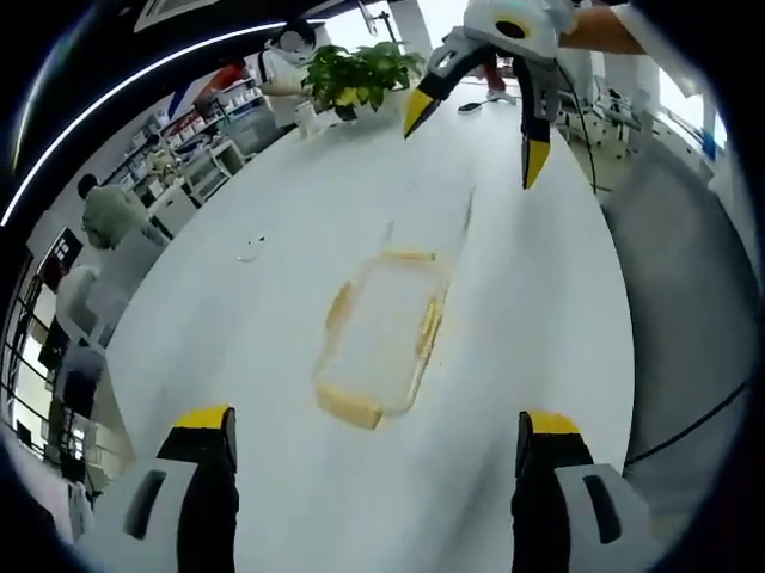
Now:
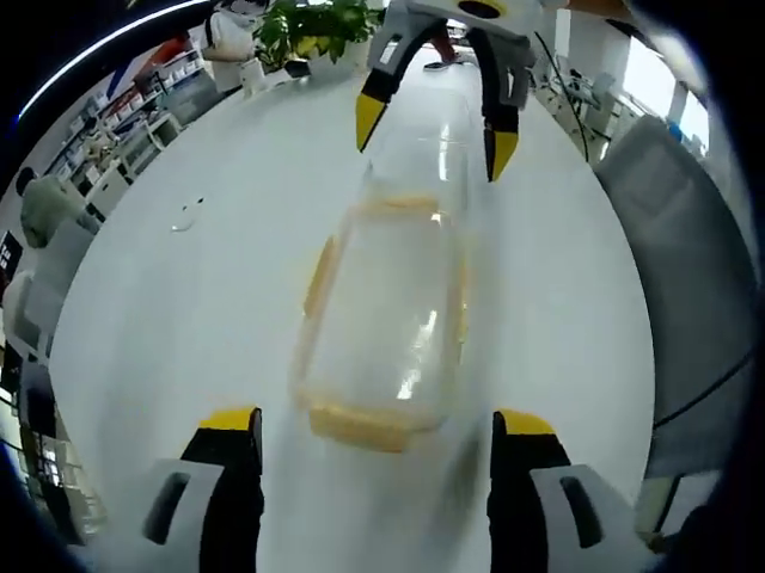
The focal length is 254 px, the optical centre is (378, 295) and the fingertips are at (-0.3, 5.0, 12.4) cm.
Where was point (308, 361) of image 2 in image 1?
[323, 368]
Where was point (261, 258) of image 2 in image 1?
[306, 290]
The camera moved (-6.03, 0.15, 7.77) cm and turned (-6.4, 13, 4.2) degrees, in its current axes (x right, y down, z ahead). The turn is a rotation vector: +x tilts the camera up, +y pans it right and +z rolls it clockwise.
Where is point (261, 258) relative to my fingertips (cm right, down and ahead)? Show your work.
Same point in image 1: (306, 290)
Lens distortion: too large to triangulate
Depth ≈ 22.5 cm
Right of the camera ≈ -11.3 cm
Down from the camera ≈ -3.6 cm
From the fingertips = (right, down, depth) - fingertips = (-11.3, -3.6, 22.5) - (-0.3, 5.0, 12.4) = (-11.0, -8.6, 10.1) cm
Is that point where the fingertips would close? no
